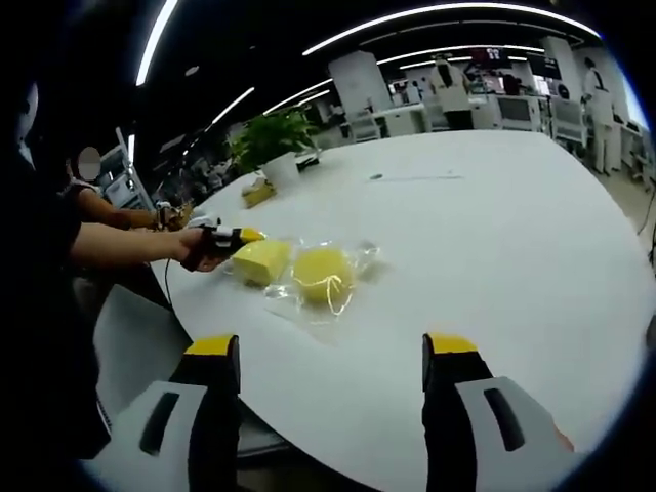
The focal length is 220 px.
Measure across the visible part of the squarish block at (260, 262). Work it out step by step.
Real span ≈ 8.7 cm
Endpoints: (256, 285), (266, 239)
Span in pixels = √((266 - 256)² + (285 - 239)²) = 47 px
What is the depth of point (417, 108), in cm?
249.9
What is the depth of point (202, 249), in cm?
39.0
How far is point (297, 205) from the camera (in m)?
0.629
